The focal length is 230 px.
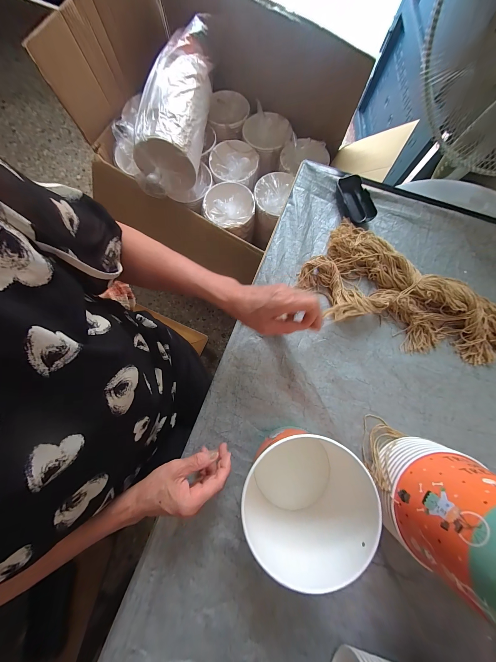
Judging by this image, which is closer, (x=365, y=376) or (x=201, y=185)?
(x=365, y=376)

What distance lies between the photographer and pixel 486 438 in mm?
410

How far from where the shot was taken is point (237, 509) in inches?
15.25

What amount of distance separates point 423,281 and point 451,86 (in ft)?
2.57

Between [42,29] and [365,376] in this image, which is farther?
[42,29]

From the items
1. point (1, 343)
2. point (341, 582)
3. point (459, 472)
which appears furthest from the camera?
point (459, 472)

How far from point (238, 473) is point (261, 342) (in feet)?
0.77

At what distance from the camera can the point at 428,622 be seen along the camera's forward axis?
1.143ft

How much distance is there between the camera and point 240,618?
14.18 inches

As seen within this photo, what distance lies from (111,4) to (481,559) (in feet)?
4.18

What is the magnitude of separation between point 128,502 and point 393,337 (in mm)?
518

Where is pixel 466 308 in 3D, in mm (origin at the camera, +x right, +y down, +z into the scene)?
(401, -42, 420)

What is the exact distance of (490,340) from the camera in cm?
42.9

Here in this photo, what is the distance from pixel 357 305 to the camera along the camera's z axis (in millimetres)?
422

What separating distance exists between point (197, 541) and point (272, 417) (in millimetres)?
236

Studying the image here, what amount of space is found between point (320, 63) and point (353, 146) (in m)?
0.23

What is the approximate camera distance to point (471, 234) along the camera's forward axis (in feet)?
1.59

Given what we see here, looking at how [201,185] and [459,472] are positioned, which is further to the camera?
[201,185]

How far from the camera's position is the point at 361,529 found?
292 millimetres

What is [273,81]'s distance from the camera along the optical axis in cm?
75.3

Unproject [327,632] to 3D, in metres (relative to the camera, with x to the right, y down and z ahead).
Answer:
(0.123, 0.463, 0.351)

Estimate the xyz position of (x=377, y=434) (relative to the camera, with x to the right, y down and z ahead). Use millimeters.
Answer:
(232, 185, 409)

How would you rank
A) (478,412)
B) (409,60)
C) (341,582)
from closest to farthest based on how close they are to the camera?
1. (341,582)
2. (478,412)
3. (409,60)
